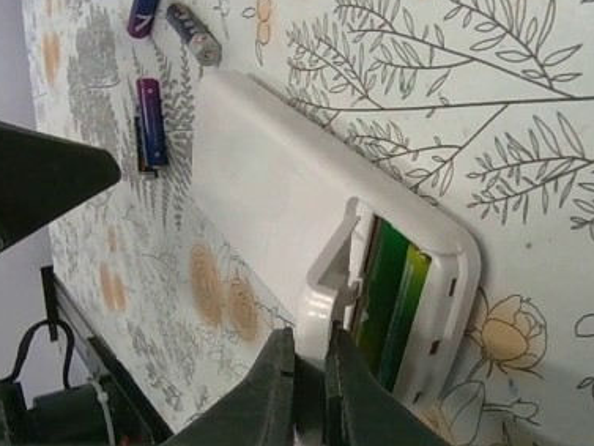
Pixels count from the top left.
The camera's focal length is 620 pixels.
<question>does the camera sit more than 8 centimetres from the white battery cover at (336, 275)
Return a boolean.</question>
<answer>true</answer>
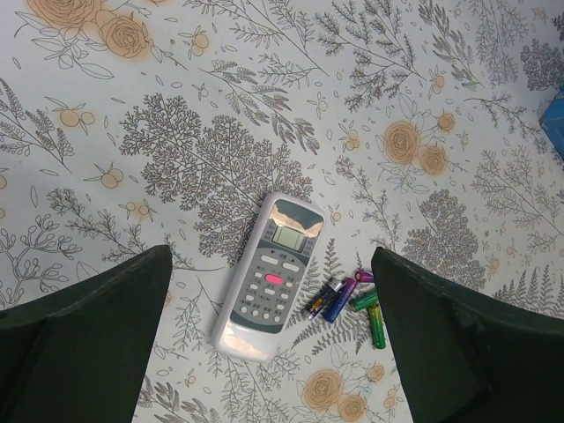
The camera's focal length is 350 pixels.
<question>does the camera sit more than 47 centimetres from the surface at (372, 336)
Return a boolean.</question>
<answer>false</answer>
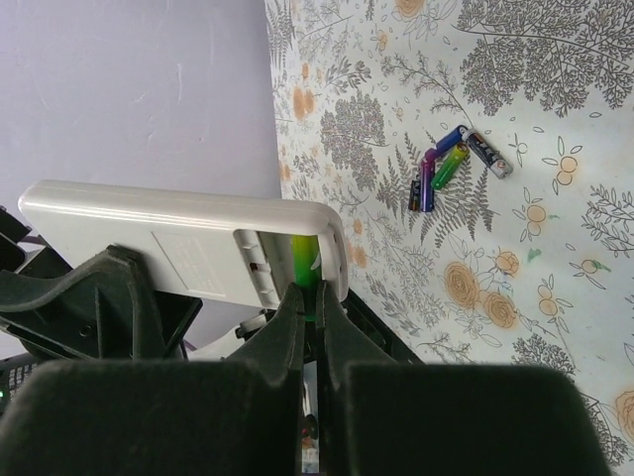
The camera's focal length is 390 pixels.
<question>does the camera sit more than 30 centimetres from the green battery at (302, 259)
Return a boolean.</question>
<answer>false</answer>
